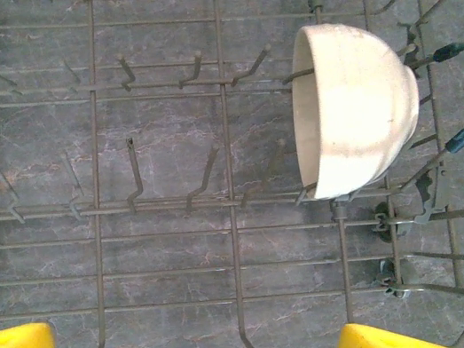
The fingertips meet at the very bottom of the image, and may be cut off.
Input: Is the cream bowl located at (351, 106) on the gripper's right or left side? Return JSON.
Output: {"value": "right"}
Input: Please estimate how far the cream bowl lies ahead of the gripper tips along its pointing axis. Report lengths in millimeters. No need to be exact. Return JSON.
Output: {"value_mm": 124}
